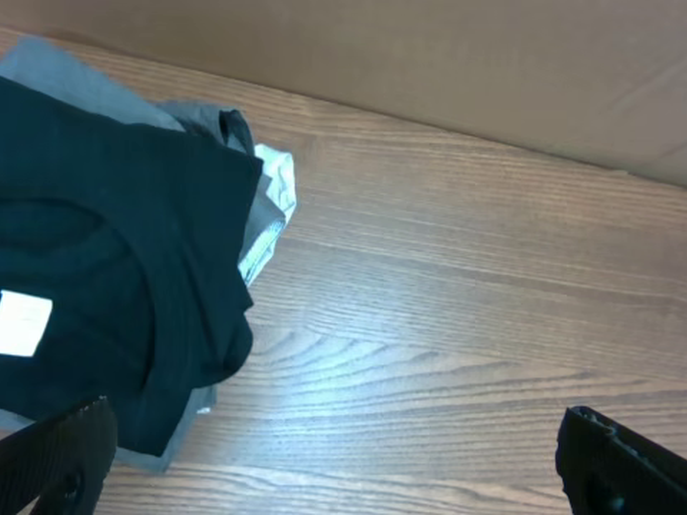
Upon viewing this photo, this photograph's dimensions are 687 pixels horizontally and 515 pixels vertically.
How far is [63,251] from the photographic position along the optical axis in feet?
0.921

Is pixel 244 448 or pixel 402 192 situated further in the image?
pixel 402 192

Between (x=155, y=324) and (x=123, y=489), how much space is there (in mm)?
178

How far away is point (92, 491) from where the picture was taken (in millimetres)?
87

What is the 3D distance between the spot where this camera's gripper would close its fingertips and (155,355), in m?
0.229

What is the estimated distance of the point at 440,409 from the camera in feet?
1.496

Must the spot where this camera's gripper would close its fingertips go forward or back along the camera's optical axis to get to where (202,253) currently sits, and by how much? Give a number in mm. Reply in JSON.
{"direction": "forward", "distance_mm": 209}

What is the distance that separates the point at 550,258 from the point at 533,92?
186 millimetres

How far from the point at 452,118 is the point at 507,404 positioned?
1.027 ft

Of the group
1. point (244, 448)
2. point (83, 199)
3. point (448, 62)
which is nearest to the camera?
point (83, 199)

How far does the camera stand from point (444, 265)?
497 mm

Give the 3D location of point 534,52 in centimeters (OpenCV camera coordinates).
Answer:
(17.0, -18.2, 41.2)

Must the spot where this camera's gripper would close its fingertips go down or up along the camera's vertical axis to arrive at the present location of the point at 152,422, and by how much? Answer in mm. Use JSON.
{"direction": "down", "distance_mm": 75}

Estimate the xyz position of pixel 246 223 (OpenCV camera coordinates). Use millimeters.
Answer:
(-73, -26, 353)

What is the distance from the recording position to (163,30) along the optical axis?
1.414 feet

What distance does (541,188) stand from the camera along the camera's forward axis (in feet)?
1.823

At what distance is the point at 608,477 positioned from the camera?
0.078 m

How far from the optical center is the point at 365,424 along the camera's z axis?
43.4 centimetres

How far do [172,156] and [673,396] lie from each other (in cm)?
58.3

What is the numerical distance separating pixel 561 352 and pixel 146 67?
531 mm

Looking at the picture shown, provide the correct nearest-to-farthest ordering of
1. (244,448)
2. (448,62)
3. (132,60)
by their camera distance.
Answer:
(244,448) < (448,62) < (132,60)

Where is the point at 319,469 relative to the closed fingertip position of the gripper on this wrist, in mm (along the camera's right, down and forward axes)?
(-19, 156, 319)

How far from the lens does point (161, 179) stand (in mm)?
310

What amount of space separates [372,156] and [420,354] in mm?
216

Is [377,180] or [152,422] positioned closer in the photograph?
[152,422]

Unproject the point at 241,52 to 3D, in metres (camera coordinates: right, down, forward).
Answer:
(-0.100, -0.200, 0.451)

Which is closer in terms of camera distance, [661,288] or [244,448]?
[244,448]
